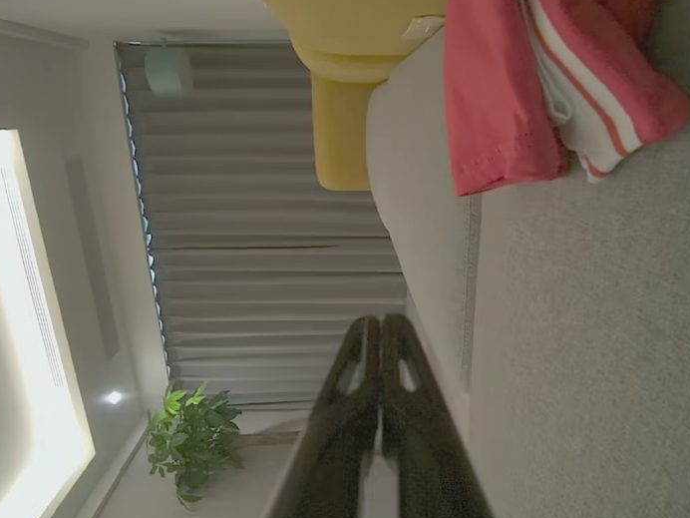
Query: What's the camera depth reading for the point at 72,63?
(1) 2.4 meters
(2) 1.7 meters
(3) 3.6 meters
Result: 3
Query: How far is the point at 46,3 from me, looking through this camera?
(1) 4.7 meters
(2) 2.3 meters
Result: 2
Query: What's the camera's distance to the point at 359,153?
(1) 1.4 meters
(2) 6.1 meters
(3) 2.9 meters
(4) 0.7 meters
Result: 3
Query: What's the straight distance from the point at 160,265 over to the point at 97,137?
(1) 1.1 meters
(2) 0.6 meters
Result: 1
Query: how far is the point at 265,333 from the point at 46,3 in real life
(1) 1.0 meters
(2) 2.7 meters
(3) 0.6 meters
(4) 1.6 meters
Result: 2
